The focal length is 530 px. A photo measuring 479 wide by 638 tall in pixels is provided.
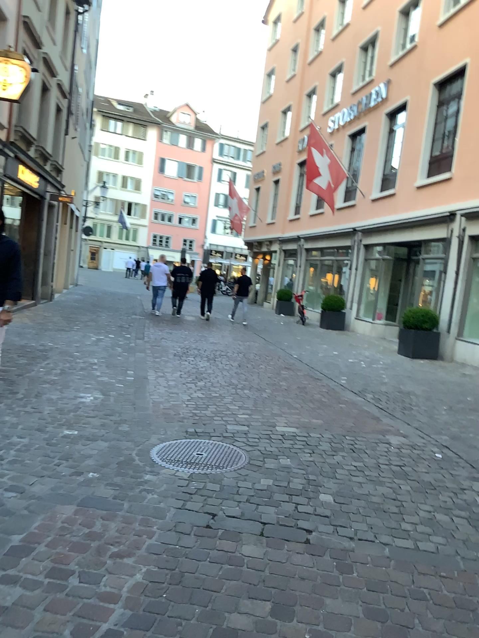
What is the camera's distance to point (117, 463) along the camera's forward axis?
3570 millimetres

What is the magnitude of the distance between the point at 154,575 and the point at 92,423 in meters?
2.17

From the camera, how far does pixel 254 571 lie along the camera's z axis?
241cm

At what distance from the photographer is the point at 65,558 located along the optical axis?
2.35 m

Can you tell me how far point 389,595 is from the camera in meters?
2.33

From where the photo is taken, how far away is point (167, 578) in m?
2.28

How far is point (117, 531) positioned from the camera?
265 centimetres

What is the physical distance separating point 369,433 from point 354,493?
145 cm

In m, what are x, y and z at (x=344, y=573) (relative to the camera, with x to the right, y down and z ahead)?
(0.49, 1.21, 2.47)

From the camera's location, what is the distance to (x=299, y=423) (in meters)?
4.97

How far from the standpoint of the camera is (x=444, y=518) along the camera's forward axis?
3.24 meters

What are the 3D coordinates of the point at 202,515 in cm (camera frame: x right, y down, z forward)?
(-20, 112, 292)

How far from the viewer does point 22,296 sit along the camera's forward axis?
4484 millimetres

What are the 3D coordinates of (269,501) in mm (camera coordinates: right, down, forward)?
(185, 1135, 3195)
